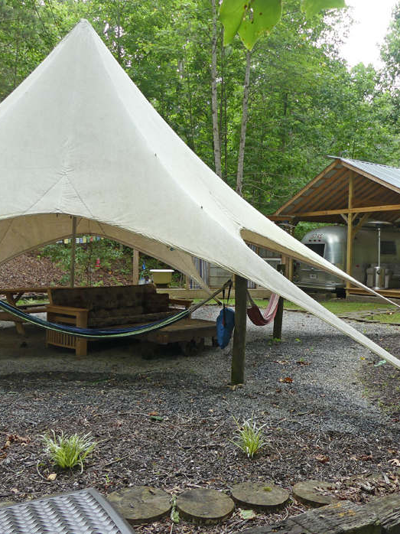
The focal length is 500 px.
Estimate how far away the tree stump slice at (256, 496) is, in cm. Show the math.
Endpoints: (231, 490), (286, 501)
Real size ≈ 27.7 cm
Size in pixels = √((286 - 231)² + (501 - 490)²) = 56 px
Depth = focal length × real size / size in pixels = 500 × 27.7 / 56 = 247.3 cm
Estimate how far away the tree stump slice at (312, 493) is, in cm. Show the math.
Endpoints: (292, 487), (337, 487)
Real size ≈ 22.1 cm
Size in pixels = 337 - 292 = 45 px
Depth = focal length × real size / size in pixels = 500 × 22.1 / 45 = 245.6 cm
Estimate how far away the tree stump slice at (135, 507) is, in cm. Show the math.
Endpoints: (112, 505), (171, 495)
Real size ≈ 27.6 cm
Size in pixels = √((171 - 112)² + (505 - 495)²) = 60 px
Depth = focal length × real size / size in pixels = 500 × 27.6 / 60 = 230.0 cm
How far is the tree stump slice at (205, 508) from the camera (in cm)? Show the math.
Endpoints: (176, 505), (234, 505)
Real size ≈ 27.0 cm
Size in pixels = 234 - 176 = 58 px
Depth = focal length × real size / size in pixels = 500 × 27.0 / 58 = 232.8 cm
